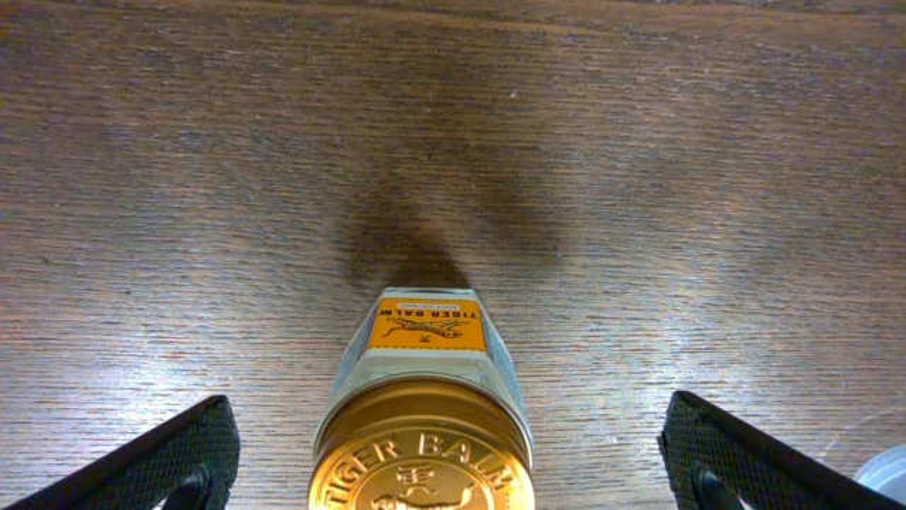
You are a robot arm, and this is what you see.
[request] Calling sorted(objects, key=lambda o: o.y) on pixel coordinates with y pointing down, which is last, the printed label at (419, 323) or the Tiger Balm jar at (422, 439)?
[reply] The Tiger Balm jar.
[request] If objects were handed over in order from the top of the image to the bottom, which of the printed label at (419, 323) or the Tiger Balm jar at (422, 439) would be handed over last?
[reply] The Tiger Balm jar.
